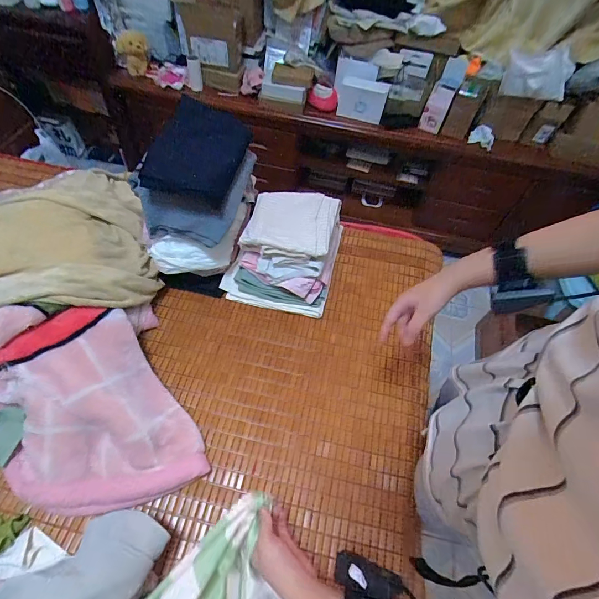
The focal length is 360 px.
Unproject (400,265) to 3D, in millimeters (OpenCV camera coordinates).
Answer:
(283, -94, 1039)

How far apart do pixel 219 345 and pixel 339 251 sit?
0.43 m

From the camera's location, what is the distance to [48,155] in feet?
5.14

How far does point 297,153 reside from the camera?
154.2cm

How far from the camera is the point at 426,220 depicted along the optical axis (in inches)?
65.81

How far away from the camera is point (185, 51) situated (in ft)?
4.60

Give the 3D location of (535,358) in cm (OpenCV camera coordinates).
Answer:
(28.4, 7.2, 44.6)

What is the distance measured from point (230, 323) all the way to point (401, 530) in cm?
56.2

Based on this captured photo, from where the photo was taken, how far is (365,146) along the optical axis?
1465 millimetres

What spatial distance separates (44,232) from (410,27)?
49.77 inches

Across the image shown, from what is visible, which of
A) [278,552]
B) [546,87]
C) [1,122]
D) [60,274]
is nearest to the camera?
[278,552]

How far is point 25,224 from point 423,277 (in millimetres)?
963

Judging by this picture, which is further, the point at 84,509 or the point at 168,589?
the point at 84,509

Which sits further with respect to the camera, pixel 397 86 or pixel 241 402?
pixel 397 86

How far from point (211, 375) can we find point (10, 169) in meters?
0.99

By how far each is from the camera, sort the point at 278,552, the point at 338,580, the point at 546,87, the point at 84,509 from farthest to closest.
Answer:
the point at 546,87
the point at 84,509
the point at 278,552
the point at 338,580

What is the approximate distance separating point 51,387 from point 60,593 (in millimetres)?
323

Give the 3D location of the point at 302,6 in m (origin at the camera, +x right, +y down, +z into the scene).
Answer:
(0.008, -0.976, 1.239)

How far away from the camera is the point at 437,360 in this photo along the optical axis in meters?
1.46

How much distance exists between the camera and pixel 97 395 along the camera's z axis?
0.65m

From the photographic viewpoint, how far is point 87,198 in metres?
0.86

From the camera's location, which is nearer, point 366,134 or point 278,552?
point 278,552

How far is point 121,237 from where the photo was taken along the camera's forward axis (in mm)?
856
